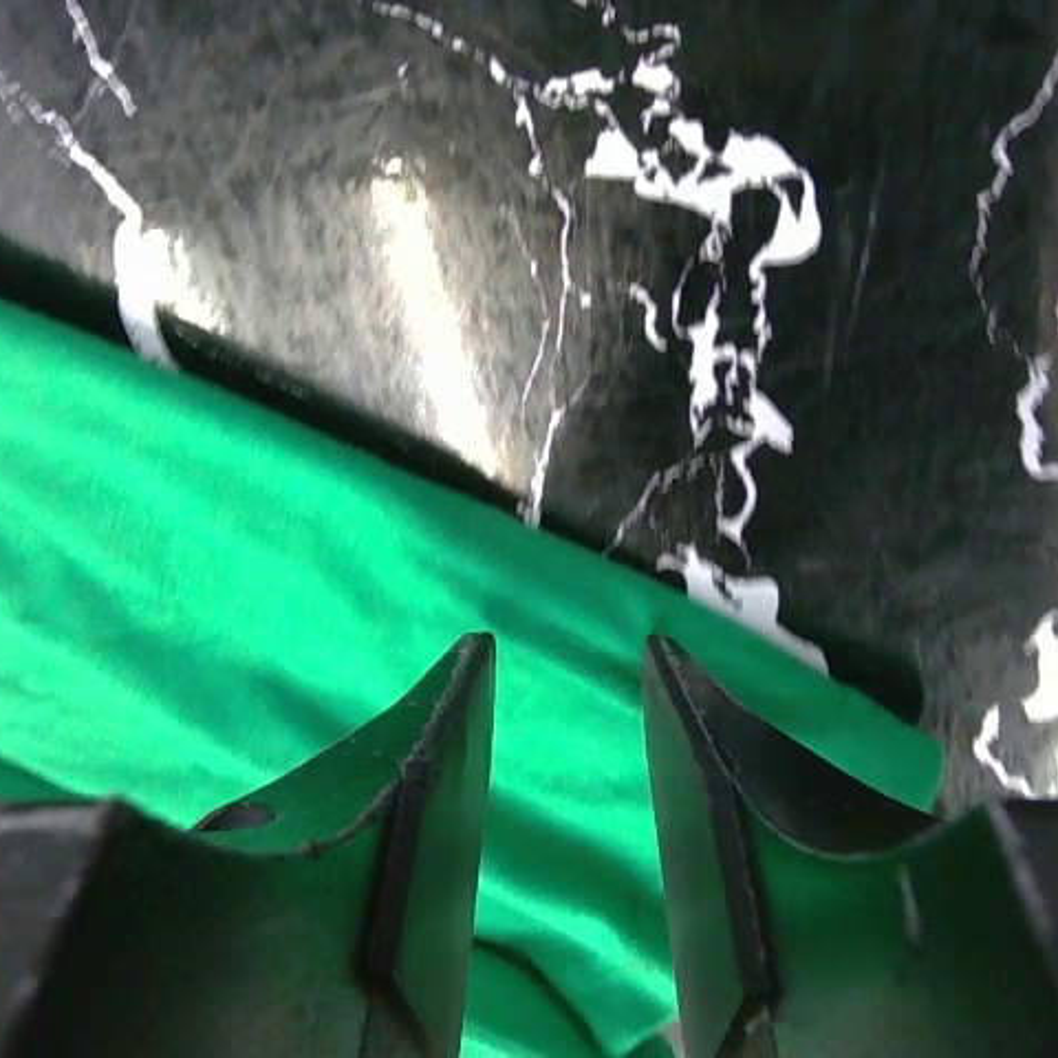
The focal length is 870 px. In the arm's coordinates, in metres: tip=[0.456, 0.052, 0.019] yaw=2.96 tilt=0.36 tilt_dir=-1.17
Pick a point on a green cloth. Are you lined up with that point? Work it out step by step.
Green cloth: at (142, 589)
Going straight down, the gripper lands at: (572, 629)
Offset right in the image ≈ -0.088 m
Offset up in the image ≈ -0.004 m
Image right, in the arm's axes = (cos(yaw), sin(yaw)) = (cos(2.96), sin(2.96)) = (-0.984, 0.181)
Image up, in the arm's axes = (-sin(yaw), cos(yaw)) = (-0.181, -0.984)
Move = offset right × image right + offset up × image up = -0.088 × (-0.984, 0.181) + (-0.004) × (-0.181, -0.984) = (0.087, -0.012) m
New position = tip + move = (0.456, 0.052) + (0.087, -0.012) = (0.543, 0.040) m
Length of the move = √(0.087² + (-0.012)²) = 0.088 m
Lined up (within 0.02 m)? 0.088 ≥ 0.02, so no
